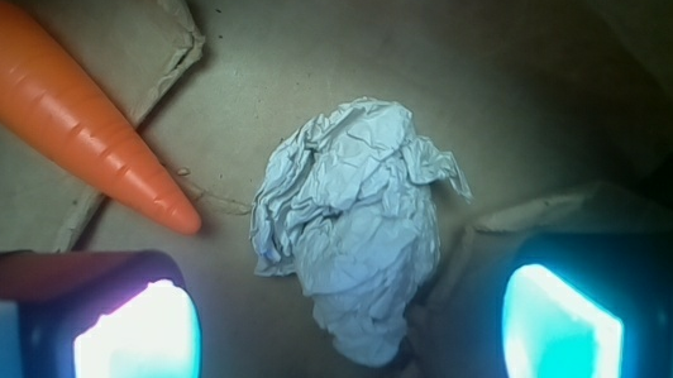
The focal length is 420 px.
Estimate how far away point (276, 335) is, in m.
0.124
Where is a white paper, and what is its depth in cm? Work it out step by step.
Position in the image: (345, 216)
Opposite edges: (313, 297), (404, 108)
Span in pixels = sqrt((404 - 313)^2 + (297 - 108)^2) = 210 px
Actual span ≈ 4.7 cm
Distance = focal length * actual span / span in pixels = 420 * 4.7 / 210 = 9.4 cm
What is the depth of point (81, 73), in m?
0.116
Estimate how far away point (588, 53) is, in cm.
10.6
